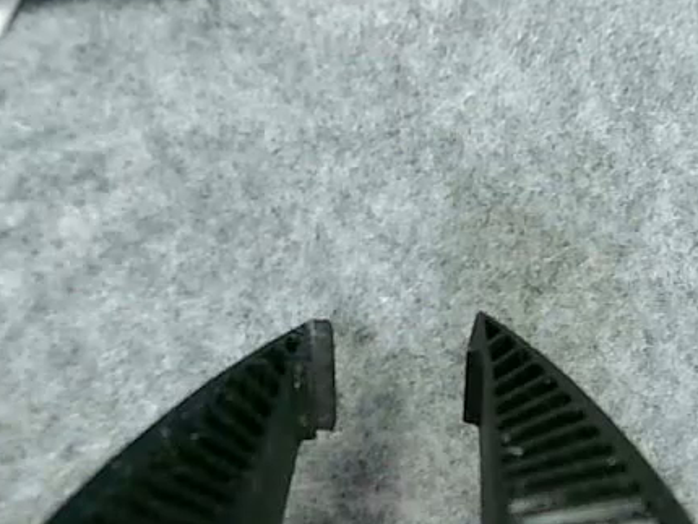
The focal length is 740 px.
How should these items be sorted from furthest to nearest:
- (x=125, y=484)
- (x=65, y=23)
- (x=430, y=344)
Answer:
1. (x=430, y=344)
2. (x=65, y=23)
3. (x=125, y=484)

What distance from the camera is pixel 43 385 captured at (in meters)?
0.126

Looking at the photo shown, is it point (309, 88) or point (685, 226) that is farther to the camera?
point (685, 226)

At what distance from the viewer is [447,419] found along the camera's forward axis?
15.1cm

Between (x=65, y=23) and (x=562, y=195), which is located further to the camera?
(x=562, y=195)

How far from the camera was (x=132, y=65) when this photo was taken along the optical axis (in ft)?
0.404

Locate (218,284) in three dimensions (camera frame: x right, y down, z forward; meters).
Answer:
(-0.023, 0.004, 0.133)

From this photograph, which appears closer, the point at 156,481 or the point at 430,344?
the point at 156,481

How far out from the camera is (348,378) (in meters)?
0.143

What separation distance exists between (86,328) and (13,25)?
0.166 feet

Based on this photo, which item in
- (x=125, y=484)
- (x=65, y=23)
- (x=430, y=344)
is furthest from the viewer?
(x=430, y=344)

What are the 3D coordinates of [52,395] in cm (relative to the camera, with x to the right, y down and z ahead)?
(-5.0, 2.2, 12.7)

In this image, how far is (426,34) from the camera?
0.139m

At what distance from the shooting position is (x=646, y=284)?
0.163 m

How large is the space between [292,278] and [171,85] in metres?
0.040

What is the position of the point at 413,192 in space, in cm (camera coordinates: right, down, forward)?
(1.2, -1.3, 14.2)

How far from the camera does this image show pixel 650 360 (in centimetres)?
16.6

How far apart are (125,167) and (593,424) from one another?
0.084 m

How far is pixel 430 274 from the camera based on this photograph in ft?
0.477

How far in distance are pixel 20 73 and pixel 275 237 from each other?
0.163 ft

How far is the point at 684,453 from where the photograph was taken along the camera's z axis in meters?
0.173

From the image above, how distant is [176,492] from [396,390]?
6.3 centimetres

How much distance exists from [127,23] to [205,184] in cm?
2.9
